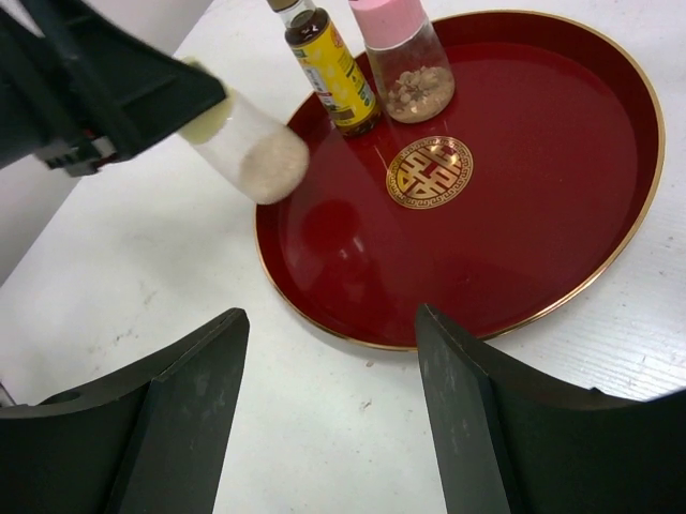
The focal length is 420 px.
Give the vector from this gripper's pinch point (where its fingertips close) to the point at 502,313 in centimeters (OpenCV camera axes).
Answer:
(10.3, 1.4, 11.3)

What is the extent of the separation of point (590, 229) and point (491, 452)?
0.23m

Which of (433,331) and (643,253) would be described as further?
(643,253)

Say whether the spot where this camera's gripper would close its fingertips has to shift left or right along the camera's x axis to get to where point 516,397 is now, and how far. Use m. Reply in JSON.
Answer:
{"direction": "right", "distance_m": 0.033}

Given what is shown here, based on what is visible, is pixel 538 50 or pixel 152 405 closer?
pixel 152 405

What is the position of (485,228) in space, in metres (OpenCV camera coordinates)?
(0.098, -0.022, 0.294)

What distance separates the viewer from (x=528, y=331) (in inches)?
10.08

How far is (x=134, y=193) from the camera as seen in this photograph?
0.52m

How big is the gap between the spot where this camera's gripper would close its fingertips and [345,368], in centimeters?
15.8

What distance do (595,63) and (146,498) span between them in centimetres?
37.0

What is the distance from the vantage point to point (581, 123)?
0.30 metres

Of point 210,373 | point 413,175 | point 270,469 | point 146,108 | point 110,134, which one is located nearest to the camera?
point 210,373

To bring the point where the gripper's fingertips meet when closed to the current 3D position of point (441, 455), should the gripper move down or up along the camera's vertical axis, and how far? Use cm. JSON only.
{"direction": "down", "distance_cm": 3.4}

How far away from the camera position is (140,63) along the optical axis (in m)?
0.22

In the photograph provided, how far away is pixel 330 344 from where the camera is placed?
1.017 feet

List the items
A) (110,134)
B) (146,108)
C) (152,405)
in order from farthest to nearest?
(146,108)
(110,134)
(152,405)

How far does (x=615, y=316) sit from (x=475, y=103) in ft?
0.66

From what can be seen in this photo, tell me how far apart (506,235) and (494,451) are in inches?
9.23

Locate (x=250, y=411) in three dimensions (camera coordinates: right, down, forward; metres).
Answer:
(-0.071, 0.113, 0.314)

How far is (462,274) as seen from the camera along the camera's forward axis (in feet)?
0.94

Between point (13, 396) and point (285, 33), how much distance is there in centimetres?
46.2

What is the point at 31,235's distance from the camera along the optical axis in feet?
2.05

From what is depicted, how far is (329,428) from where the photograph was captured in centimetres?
28.2

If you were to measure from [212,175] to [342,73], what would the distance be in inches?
7.99

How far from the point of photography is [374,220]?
1.108 ft

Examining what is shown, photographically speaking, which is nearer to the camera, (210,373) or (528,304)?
(210,373)

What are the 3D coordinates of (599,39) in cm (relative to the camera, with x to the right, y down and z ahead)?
(18.1, -15.8, 29.6)
